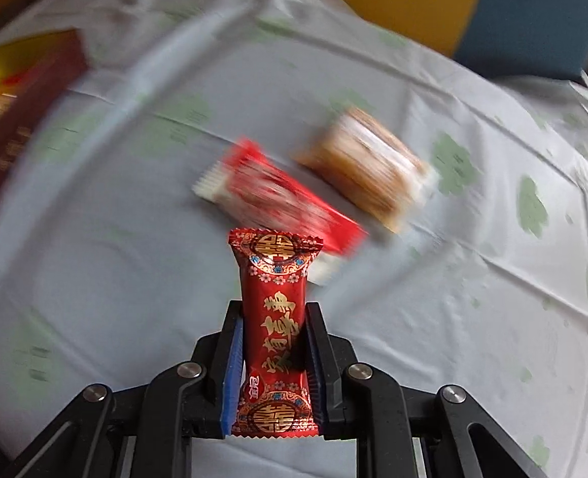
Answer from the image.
The point at (29, 304) — depth? [cm] No need to be exact. Number only.
Answer:
14
For this image, determine the depth of the point at (206, 244). [cm] No need to be exact. Number only.
Answer:
17
Tell me the distance from the viewpoint to the point at (460, 45). [cm] No need to be exact. Number only.
Answer:
63
What's the z-distance of the point at (82, 285) from the camera? [cm] No need to be exact. Number only.
Answer:
15
